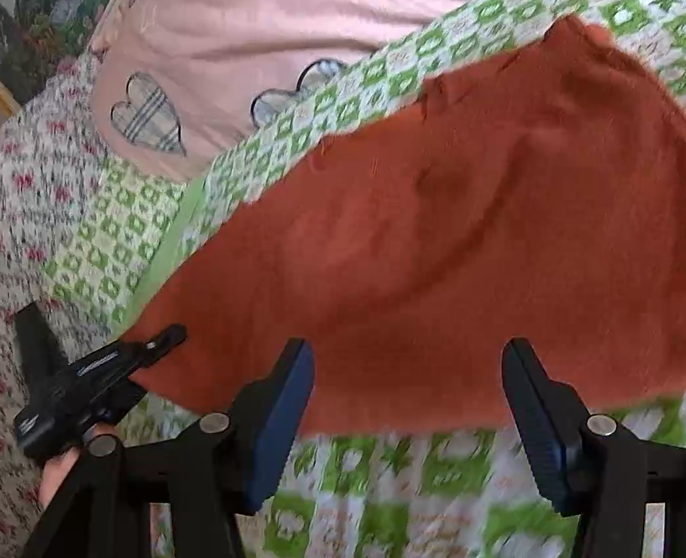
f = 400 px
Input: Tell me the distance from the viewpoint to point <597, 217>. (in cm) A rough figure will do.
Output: 16 centimetres
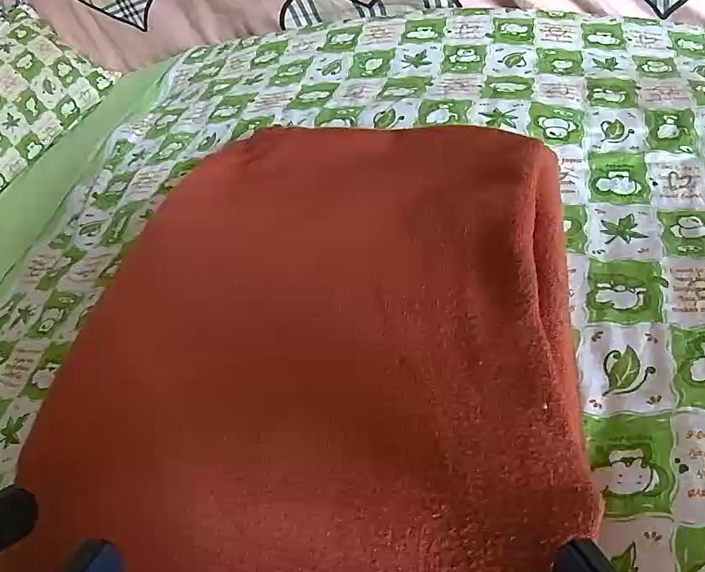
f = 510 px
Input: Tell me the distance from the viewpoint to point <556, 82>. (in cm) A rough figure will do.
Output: 36 centimetres
